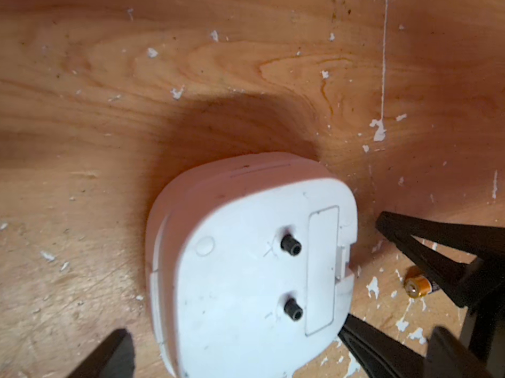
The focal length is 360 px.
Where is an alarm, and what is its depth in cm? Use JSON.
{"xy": [249, 282], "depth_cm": 13.8}
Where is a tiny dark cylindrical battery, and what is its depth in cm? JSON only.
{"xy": [418, 288], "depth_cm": 26.5}
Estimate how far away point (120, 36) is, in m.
0.13
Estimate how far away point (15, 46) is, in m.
0.12
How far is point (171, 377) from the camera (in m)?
0.17
